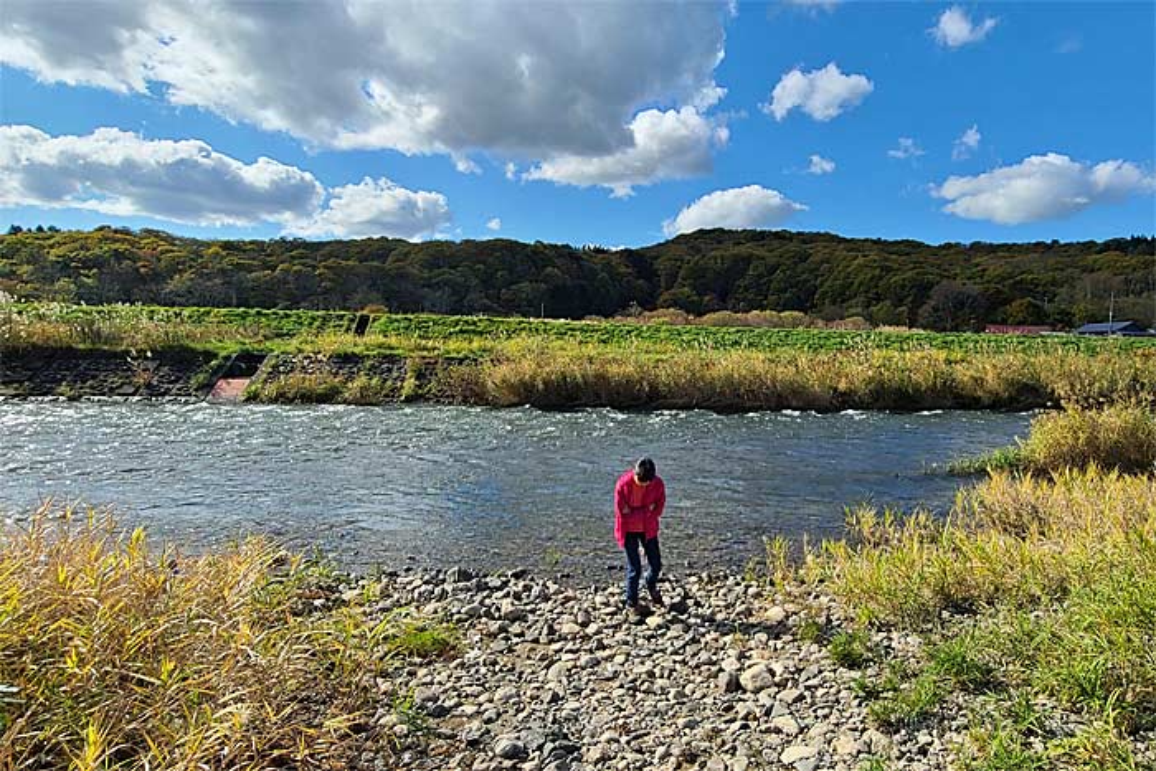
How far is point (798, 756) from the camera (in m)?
4.273
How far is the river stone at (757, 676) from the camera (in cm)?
529.7
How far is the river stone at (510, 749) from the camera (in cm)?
443.8
